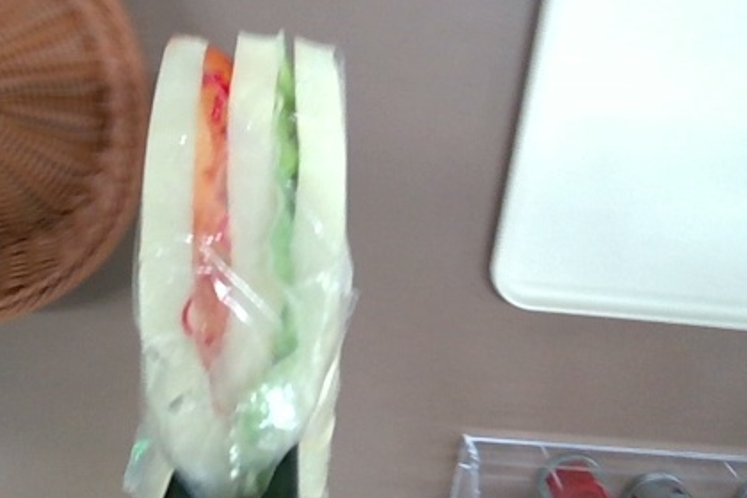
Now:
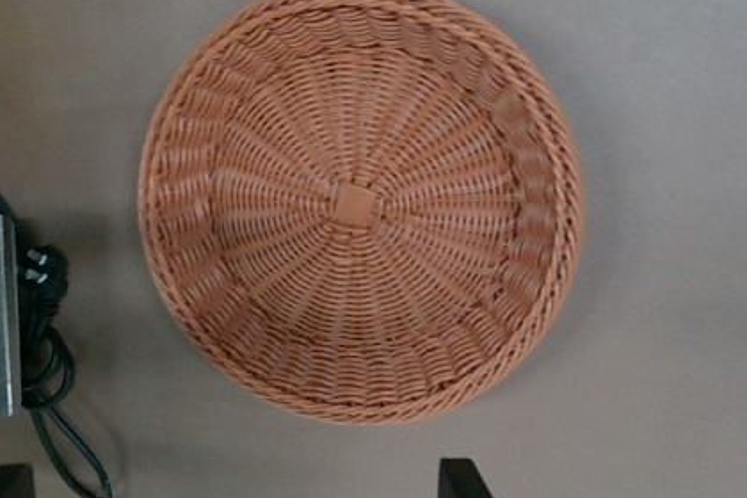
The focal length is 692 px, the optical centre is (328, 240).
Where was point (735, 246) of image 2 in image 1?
hidden
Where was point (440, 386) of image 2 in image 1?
[12, 291]
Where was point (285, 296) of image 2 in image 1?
out of view
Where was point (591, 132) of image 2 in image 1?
hidden
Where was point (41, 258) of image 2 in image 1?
out of view
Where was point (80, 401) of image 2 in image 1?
out of view
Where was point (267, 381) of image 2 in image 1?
out of view
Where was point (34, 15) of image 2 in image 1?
out of view
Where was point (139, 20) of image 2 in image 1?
out of view
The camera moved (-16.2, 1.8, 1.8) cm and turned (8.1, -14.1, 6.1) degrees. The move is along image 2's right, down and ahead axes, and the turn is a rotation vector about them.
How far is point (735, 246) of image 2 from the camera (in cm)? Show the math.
Match in image 1: hidden, so can't triangulate
Depth ≈ 45.8 cm
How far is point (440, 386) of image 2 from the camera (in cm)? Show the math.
Match in image 1: (12, 291)
Lens distortion: small
Without the rotation = (12, 291) rotated by (-8.1, 14.1, -6.1) degrees = (207, 407)
Disparity in x = 207 - 440 = -233 px
Pixels from centre = 207 - 328 = -121 px
Depth = (focal length × move right - pixels from centre × move ahead) / disparity = (692 × (-16.2) - (-121) × 1.8) / (-233) = (-11210.4 - (-217.8)) / (-233) = -10992.6 / (-233) = 47.2 cm
